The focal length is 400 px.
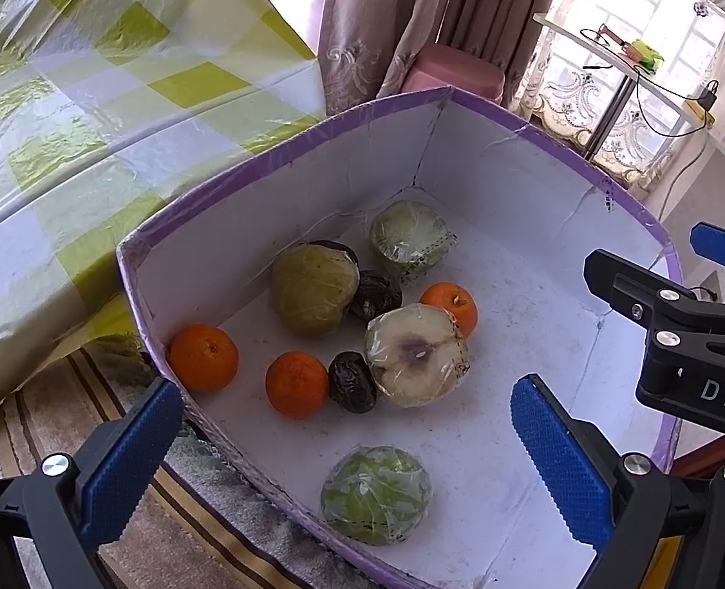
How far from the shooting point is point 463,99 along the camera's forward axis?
30.4cm

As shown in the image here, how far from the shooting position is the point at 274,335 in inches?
10.27

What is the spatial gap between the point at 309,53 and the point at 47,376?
0.935 feet

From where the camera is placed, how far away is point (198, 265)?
0.197 metres

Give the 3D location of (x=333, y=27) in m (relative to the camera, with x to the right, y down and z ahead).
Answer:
(-0.072, -0.719, 0.897)

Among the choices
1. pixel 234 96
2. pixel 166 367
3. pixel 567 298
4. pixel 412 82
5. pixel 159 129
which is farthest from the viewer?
pixel 412 82

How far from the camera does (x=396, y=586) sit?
97mm

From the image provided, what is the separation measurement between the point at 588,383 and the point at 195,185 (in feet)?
1.033

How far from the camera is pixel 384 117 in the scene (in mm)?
268

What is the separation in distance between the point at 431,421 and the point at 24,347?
0.232m

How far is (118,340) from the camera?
19.3cm

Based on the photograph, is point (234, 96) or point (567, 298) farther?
point (567, 298)

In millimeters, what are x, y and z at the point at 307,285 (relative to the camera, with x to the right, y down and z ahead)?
(-34, -5, 243)

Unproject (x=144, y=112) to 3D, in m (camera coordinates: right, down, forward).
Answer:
(-0.136, -0.113, 0.203)

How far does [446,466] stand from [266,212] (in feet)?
0.630

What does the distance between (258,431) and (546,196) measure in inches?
11.72

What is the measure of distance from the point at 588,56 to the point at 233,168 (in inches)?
69.04

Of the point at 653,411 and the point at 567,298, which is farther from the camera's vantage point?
the point at 567,298

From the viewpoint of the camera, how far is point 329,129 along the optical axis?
0.227 metres

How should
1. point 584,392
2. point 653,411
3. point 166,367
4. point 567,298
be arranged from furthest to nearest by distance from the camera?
point 567,298 → point 584,392 → point 653,411 → point 166,367

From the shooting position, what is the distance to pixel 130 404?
0.145 m

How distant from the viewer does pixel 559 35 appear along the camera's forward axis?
4.153ft

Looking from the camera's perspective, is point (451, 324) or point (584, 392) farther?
point (584, 392)
